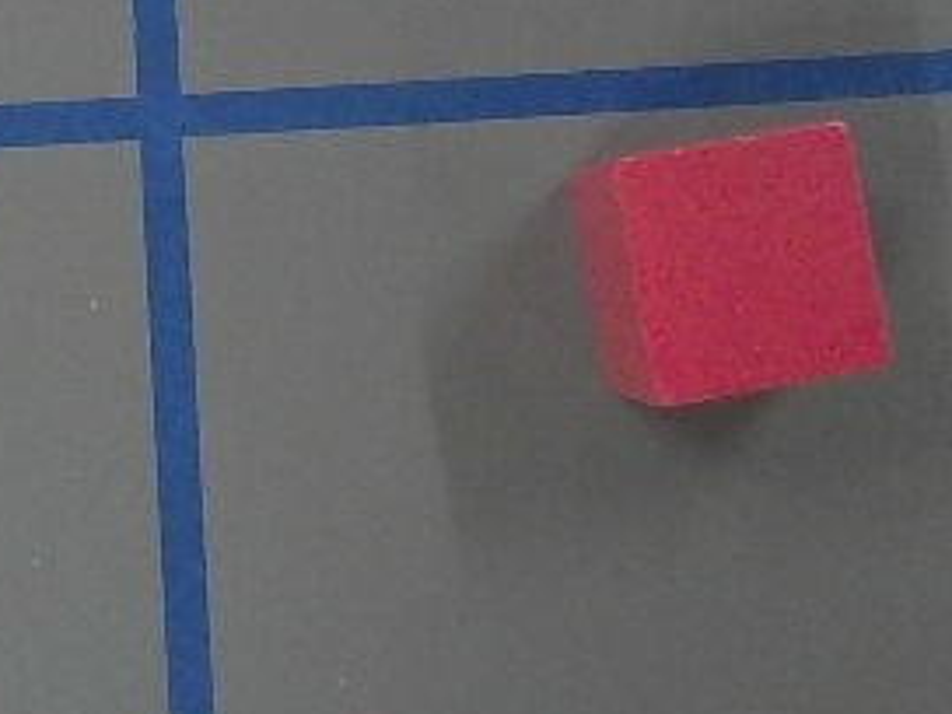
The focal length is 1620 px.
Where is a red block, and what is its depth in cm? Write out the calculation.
Location: (729, 246)
Edge pixels: (592, 293), (870, 239)
Apparent span = √((870 - 592)² + (293 - 239)²) = 283 px
Physical span ≈ 6.0 cm
Distance = focal length × physical span / apparent span = 1620 × 6.0 / 283 = 34.3 cm
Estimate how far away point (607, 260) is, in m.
0.352
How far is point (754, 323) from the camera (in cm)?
32.6
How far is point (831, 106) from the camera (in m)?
0.379
